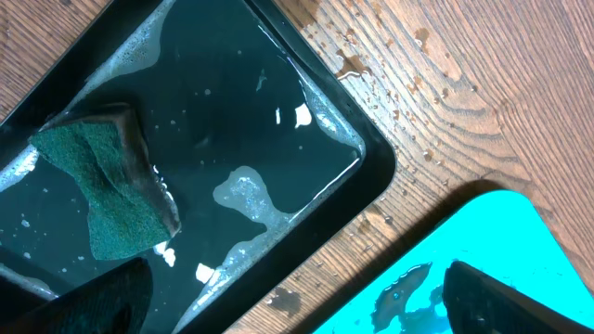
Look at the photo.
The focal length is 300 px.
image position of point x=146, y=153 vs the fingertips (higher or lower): higher
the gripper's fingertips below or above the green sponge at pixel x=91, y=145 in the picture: below
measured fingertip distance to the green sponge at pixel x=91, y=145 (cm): 14.9
